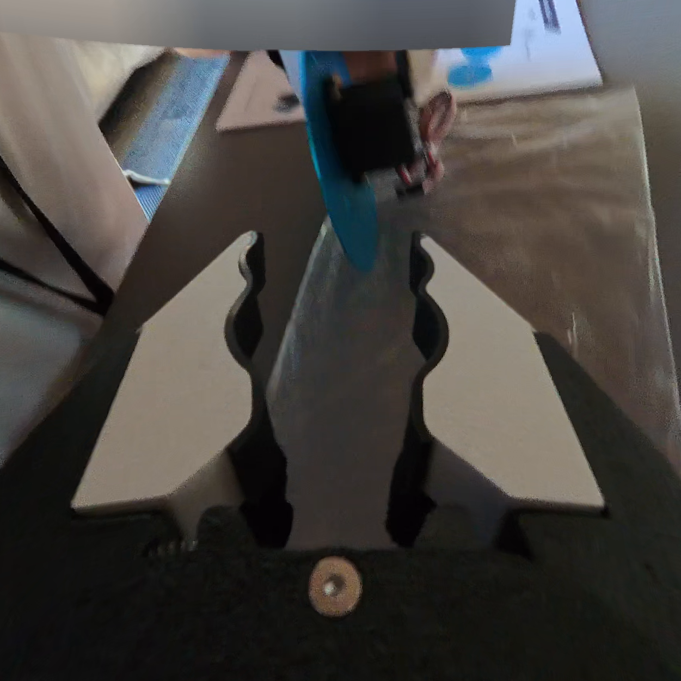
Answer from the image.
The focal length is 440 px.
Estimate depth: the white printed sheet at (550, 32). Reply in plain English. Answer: In camera coordinates, the white printed sheet at (550, 32) has a depth of 30.4 centimetres.
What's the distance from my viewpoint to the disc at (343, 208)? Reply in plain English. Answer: The disc at (343, 208) sits 19.2 centimetres from the camera.
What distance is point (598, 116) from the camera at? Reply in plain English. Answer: The camera sees point (598, 116) at a depth of 25.5 centimetres.
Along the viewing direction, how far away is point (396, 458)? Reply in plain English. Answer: The distance from the camera to point (396, 458) is 19.4 centimetres.
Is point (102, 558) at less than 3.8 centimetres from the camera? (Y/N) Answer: N
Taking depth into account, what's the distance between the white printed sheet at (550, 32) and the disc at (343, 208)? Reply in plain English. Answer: The Euclidean distance from the white printed sheet at (550, 32) to the disc at (343, 208) measures 26.3 centimetres.
